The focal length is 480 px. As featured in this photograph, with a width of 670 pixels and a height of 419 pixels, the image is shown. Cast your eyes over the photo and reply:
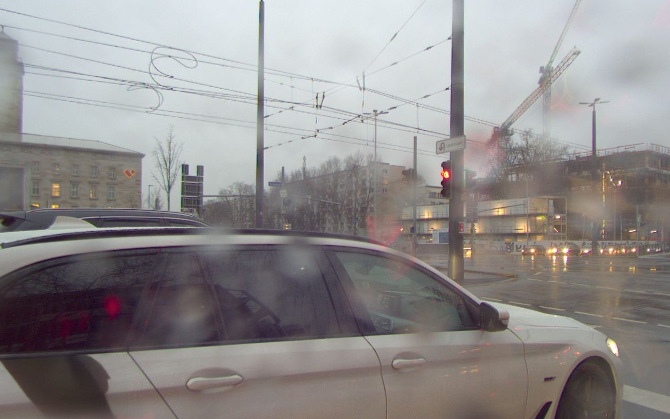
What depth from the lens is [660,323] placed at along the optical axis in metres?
8.09

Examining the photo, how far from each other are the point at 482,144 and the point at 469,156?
521mm

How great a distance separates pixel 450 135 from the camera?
15.0 metres

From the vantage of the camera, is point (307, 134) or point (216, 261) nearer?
point (216, 261)

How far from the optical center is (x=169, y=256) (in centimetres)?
204

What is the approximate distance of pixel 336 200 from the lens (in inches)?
2091

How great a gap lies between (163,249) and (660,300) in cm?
1191

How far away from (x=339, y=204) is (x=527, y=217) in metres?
37.2

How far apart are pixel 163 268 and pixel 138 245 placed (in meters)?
0.16

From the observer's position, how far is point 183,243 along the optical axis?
2.02 m

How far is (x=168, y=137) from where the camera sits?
71.0ft

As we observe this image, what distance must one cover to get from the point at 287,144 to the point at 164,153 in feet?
19.2

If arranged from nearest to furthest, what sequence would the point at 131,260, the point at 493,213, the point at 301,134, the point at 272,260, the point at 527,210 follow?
the point at 131,260, the point at 272,260, the point at 301,134, the point at 527,210, the point at 493,213

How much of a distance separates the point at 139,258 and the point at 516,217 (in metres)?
81.1

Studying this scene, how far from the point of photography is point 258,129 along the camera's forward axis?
22957mm

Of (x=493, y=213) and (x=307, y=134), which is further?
(x=493, y=213)

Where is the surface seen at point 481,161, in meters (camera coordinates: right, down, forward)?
(4.39, -1.37, 14.69)

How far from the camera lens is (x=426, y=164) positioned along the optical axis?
15.3 meters

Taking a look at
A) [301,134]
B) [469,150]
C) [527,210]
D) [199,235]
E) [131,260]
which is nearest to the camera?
[131,260]

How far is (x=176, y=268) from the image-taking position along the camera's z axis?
203 cm

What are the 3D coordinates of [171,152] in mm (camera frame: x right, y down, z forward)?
(-7504, -2514, 21660)

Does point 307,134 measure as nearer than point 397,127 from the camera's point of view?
No

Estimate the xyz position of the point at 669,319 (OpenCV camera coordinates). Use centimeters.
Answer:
(560, 178, 828)
